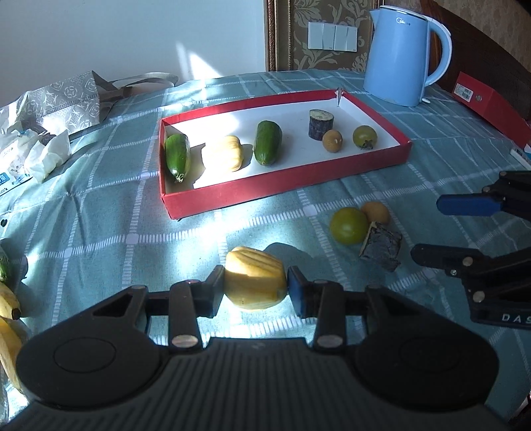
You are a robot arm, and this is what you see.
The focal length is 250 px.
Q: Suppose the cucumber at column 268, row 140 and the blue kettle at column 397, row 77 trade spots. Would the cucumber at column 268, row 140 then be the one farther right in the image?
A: yes
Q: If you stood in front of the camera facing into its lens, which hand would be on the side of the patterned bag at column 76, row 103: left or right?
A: right
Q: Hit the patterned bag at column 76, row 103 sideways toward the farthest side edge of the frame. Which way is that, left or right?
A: right
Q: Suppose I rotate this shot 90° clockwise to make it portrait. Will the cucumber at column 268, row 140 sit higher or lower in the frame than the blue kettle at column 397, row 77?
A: higher
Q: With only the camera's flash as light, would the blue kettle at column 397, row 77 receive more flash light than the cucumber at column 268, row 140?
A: no
